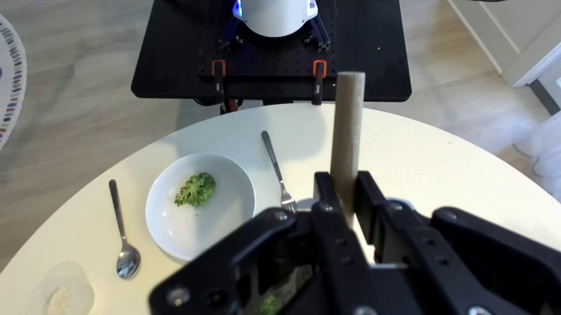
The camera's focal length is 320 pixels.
Along the viewing direction, how far away is the white bowl near x=219, y=228? Report lengths in meters. Number only.
0.55

Looking at this photo, would you say the fork near x=275, y=166 is nearer to the camera than the surface at x=97, y=41?
yes

Now find how far the white bowl near x=219, y=228 is from the fork near x=275, y=166. Report lengths in meters. Number only.
0.15

Is the surface at x=47, y=42 farther from the camera than the surface at x=99, y=137?
yes

